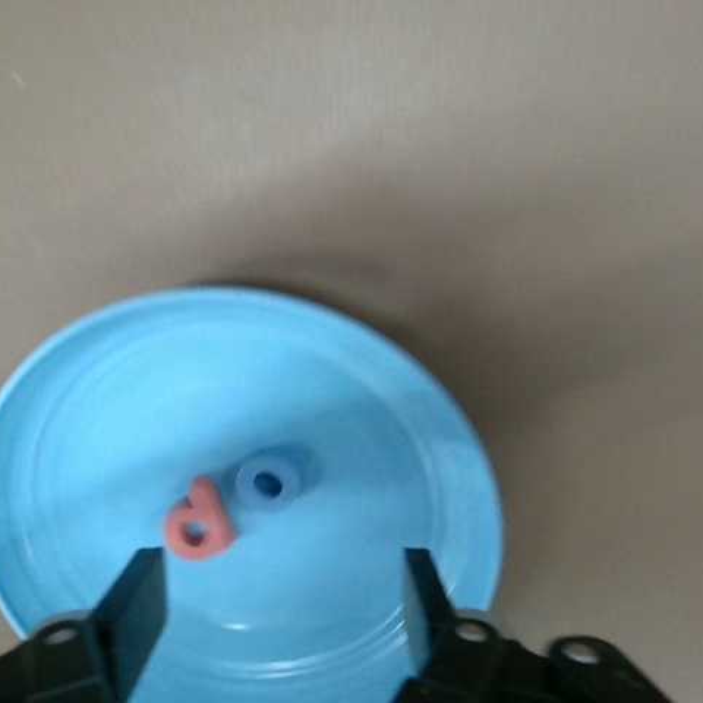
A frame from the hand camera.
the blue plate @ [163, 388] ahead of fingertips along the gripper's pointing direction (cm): 5.1
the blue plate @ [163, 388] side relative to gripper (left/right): left
